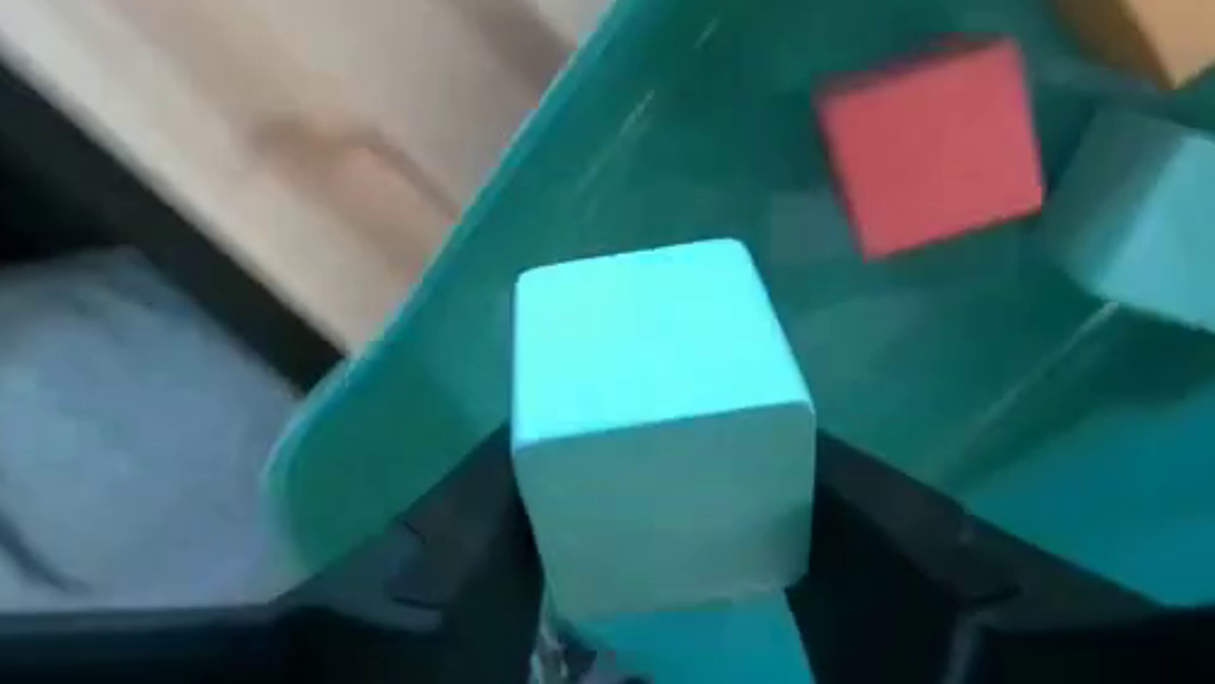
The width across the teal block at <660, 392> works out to 1 inch.
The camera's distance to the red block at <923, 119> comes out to 5 inches.
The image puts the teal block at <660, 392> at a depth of 3 inches.
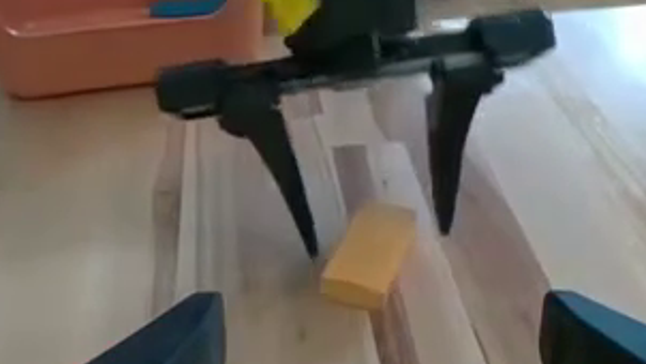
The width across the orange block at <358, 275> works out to 1 inch.
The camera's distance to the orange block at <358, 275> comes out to 12 inches.
